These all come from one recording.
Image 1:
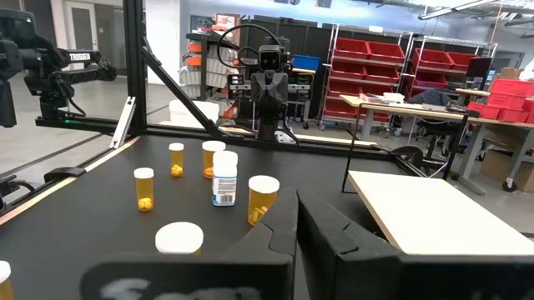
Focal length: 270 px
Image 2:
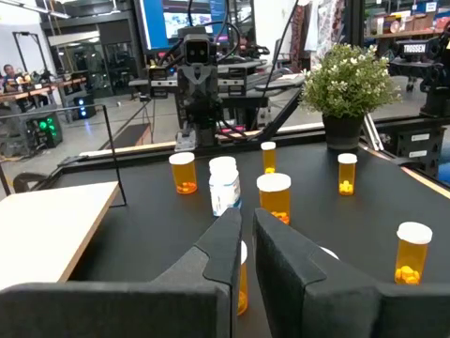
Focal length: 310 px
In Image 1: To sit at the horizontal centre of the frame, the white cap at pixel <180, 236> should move right.
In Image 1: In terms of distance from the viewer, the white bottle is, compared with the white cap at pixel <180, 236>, farther.
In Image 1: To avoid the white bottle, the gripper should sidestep right.
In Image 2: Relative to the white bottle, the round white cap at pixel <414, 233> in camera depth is closer.
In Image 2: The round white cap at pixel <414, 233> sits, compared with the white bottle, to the right in the photo.
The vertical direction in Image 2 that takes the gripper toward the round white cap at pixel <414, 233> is down.
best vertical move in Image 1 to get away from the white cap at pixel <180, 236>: up
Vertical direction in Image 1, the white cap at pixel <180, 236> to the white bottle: up.
